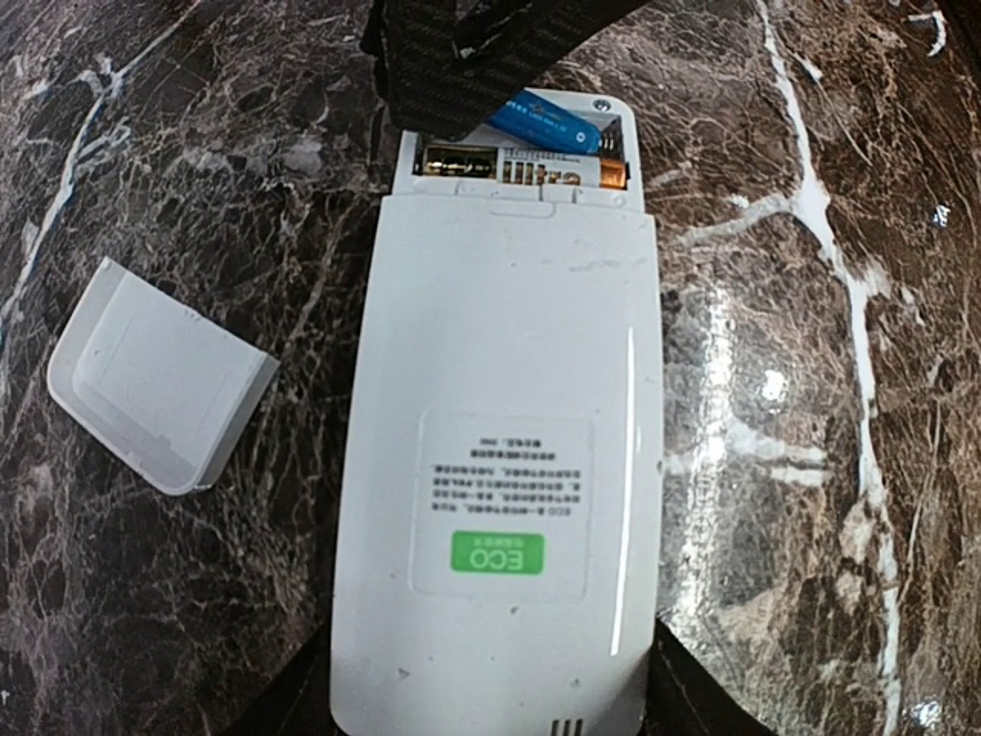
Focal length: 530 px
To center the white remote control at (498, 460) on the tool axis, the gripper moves 0.1 cm right and 3.8 cm up.
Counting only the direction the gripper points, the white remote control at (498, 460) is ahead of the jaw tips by 1.0 cm.
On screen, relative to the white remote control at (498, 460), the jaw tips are lower.
